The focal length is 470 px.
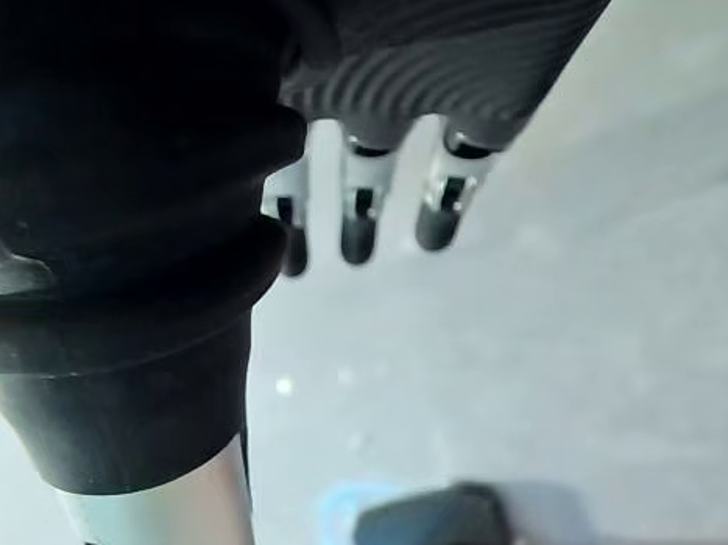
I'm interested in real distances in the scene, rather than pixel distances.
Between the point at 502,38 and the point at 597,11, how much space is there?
0.051 feet

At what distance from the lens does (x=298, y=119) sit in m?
0.070

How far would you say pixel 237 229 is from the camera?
2.53 inches

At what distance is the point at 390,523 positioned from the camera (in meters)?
0.224

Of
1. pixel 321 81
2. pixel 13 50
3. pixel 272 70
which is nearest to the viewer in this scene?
pixel 13 50

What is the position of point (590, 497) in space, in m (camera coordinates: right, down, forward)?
(0.097, 0.097, 0.203)

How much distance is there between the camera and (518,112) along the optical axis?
109 millimetres

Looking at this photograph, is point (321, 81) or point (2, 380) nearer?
point (2, 380)

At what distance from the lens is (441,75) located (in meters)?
0.092

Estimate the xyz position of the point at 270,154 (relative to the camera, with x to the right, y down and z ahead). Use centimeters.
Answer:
(-1.2, -1.5, 6.3)

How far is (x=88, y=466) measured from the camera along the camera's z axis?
0.066 m

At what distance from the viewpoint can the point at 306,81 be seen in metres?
0.080

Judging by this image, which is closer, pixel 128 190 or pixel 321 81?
pixel 128 190

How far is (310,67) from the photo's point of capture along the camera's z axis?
7.7 cm

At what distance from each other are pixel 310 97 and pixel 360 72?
10mm

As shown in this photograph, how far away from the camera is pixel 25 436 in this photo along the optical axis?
0.065 m

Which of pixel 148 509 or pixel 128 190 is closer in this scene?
pixel 128 190

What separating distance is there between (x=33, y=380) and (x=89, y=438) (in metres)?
0.012

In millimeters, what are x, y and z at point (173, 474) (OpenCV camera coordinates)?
(-31, 33, 73)

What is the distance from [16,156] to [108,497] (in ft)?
0.180

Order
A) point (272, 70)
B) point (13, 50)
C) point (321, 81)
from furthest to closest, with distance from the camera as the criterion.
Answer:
point (321, 81), point (272, 70), point (13, 50)

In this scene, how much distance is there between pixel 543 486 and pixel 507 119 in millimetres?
167
